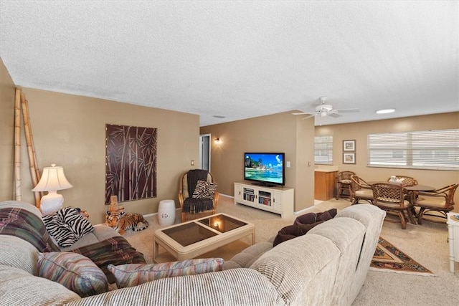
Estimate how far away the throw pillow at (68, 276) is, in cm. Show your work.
Edges: (38, 254), (109, 289)
Physical size ≈ 36.7 cm
Size in pixels = √((109 - 38)² + (289 - 254)²) = 79 px
Focal length ≈ 190 px
Distance = focal length · physical size / size in pixels = 190 · 36.7 / 79 = 88.3 cm
